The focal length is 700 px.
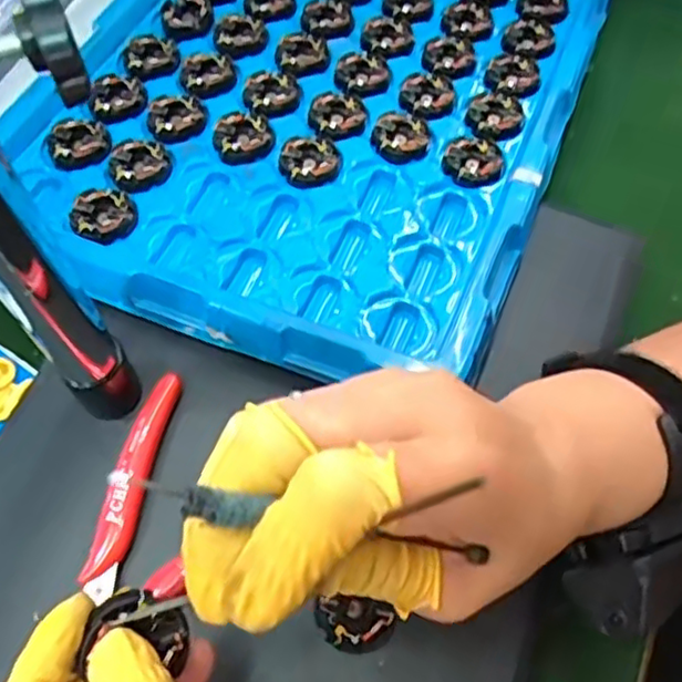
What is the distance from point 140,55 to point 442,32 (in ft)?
0.599

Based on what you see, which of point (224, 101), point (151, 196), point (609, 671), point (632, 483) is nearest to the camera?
point (632, 483)

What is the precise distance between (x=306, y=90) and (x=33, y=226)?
172 millimetres

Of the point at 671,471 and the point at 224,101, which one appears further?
the point at 224,101

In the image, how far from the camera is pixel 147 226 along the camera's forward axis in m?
0.351

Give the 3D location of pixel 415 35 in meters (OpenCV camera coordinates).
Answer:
(0.046, -0.187, 0.432)

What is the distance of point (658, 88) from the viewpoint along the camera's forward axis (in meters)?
0.454

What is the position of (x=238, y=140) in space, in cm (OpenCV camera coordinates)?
(-5.5, -10.7, 37.6)

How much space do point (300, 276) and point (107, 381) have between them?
10.0cm

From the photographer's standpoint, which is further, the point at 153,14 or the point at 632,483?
the point at 153,14

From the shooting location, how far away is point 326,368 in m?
0.313

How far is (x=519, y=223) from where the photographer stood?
0.340 m

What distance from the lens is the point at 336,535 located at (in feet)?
0.478

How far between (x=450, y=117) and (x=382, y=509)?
0.302 m

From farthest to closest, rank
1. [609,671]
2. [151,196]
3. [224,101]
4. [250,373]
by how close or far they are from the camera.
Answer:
[224,101] → [151,196] → [250,373] → [609,671]

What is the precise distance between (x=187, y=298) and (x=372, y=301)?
0.085 m

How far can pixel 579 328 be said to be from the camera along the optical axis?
444mm

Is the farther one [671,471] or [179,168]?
[179,168]

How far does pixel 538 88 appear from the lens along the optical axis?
0.406 m

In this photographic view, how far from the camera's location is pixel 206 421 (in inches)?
12.46

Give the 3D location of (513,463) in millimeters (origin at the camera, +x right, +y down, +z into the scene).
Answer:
(44, 31, 180)

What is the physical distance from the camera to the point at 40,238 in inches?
12.56

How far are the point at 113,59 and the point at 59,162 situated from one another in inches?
3.19
